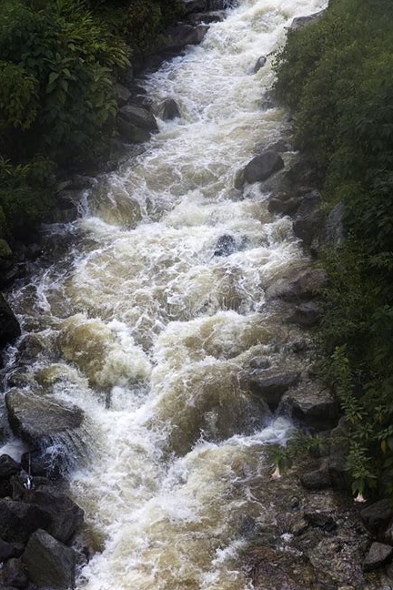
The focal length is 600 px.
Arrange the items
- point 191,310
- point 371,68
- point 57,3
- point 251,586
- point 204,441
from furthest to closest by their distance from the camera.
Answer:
point 57,3 → point 371,68 → point 191,310 → point 204,441 → point 251,586

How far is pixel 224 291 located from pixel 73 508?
588cm

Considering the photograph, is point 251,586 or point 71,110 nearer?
point 251,586

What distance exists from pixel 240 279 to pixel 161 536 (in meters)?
6.23

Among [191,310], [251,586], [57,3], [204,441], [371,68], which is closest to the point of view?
[251,586]

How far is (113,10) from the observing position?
21.4m

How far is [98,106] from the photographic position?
1691 centimetres

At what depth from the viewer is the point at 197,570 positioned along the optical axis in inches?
344

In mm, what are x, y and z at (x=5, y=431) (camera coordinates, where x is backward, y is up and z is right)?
(-11000, -2483, -3495)

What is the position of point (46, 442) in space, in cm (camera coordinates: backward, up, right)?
(-1049, -257, -260)

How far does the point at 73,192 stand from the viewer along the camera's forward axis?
16762mm

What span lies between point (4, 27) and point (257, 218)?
8.63 meters

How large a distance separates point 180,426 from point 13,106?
9693 millimetres

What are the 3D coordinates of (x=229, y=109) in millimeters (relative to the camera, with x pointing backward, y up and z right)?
(-20273, 6202, 1112)

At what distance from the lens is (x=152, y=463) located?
35.0ft

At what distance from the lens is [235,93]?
21027 millimetres

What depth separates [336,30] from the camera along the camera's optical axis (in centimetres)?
1807

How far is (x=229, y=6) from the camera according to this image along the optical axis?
86.9 ft

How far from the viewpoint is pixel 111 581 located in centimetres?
883

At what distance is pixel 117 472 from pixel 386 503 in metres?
4.50

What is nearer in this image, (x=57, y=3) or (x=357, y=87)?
(x=357, y=87)

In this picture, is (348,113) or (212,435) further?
(348,113)

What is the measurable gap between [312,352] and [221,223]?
17.1 feet
